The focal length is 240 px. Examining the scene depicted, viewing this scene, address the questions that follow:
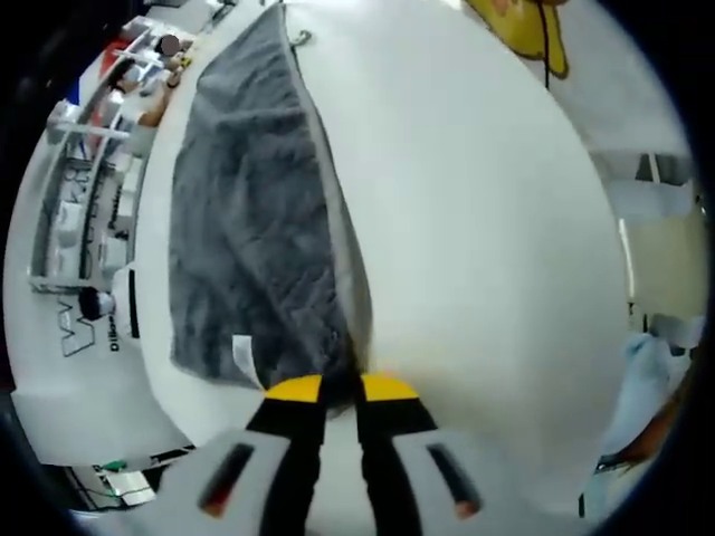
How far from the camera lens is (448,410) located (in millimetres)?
101

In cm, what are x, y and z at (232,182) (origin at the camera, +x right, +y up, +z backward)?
(-9.9, 7.1, -16.9)

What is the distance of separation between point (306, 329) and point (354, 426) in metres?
0.072

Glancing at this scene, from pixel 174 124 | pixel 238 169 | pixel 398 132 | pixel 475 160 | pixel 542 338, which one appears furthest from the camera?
pixel 174 124

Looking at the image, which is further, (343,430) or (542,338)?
(343,430)

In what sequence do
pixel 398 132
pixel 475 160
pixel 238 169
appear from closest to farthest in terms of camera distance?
pixel 475 160 < pixel 398 132 < pixel 238 169

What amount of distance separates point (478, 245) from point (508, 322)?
1.57 inches

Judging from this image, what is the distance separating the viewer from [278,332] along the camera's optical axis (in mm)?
140

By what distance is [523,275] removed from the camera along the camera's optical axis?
8.8 cm

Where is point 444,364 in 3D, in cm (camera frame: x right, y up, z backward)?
(4.6, -4.9, -10.5)

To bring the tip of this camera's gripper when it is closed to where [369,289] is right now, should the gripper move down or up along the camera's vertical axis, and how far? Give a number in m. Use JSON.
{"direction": "up", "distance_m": 0.039}

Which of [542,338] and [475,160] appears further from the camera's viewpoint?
[475,160]

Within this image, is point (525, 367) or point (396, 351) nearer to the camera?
point (525, 367)

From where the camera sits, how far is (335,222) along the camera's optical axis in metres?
0.130

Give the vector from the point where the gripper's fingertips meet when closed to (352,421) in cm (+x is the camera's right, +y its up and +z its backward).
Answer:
(0.3, -4.8, -0.3)

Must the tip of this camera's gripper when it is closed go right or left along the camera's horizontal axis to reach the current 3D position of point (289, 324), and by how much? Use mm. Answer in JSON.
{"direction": "left", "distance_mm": 35}

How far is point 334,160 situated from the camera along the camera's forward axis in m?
0.138

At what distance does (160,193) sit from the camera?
16.95 inches

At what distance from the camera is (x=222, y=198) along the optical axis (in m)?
0.174

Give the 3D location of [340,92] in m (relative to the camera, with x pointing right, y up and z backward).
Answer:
(-0.009, 0.138, -0.146)

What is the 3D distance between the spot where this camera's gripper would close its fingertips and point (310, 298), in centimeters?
4.0

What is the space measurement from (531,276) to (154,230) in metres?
0.676

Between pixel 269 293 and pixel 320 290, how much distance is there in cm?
3.7

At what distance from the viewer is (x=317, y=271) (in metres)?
0.130

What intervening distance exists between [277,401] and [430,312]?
82 millimetres

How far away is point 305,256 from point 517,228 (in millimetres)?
115

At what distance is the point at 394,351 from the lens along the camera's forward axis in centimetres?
11.9
